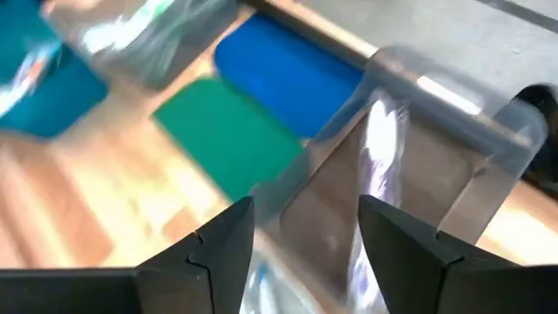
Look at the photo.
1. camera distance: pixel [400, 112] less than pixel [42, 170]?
yep
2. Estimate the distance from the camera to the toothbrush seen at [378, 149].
0.266 m
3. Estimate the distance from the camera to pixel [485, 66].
0.307 m
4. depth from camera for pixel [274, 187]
0.286 m
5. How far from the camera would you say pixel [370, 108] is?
0.284 m
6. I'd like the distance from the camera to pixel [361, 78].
0.313 m
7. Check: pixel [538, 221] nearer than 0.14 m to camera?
nope
